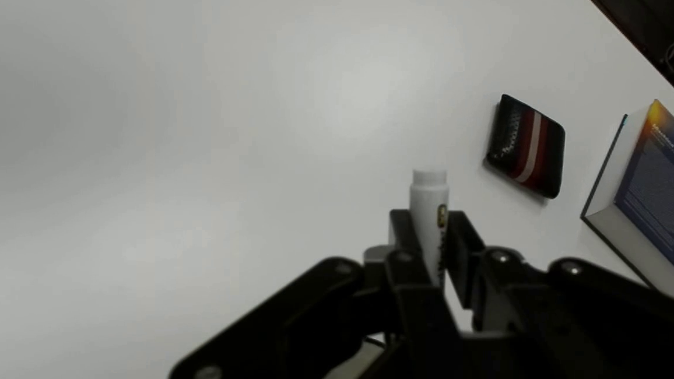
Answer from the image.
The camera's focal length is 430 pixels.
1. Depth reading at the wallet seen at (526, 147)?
46.2 cm
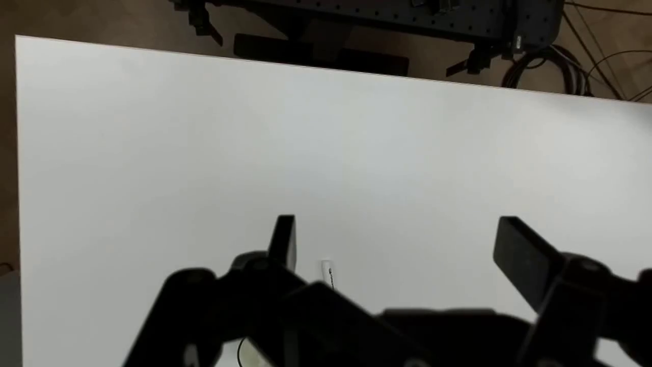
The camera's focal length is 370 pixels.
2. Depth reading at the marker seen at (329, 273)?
65.5 cm
